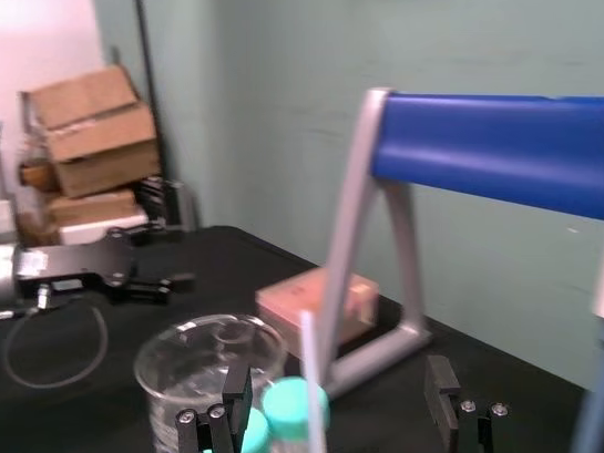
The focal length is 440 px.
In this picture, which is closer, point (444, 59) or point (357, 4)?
point (444, 59)

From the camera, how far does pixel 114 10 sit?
2.000 metres

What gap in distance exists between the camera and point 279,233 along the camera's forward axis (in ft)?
4.241

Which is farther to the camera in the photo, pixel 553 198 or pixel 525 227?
pixel 525 227

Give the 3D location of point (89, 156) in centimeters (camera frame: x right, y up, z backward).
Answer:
(-80.7, 26.6, -166.5)

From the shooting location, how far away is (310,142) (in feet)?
3.503

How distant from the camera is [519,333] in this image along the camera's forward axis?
74.9 cm

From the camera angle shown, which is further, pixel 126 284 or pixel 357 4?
pixel 357 4

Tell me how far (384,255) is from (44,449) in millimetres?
728

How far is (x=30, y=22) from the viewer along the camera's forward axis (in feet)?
6.893

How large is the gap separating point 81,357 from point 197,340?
0.243 metres

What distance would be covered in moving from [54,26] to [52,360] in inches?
88.06

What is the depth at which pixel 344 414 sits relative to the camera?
15.23 inches

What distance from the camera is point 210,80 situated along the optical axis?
4.613 ft

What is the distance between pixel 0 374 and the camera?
1.534 ft

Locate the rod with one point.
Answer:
[310,387]

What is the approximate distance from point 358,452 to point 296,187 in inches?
34.10

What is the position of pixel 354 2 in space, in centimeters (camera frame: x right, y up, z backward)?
(10.3, 44.1, -84.8)
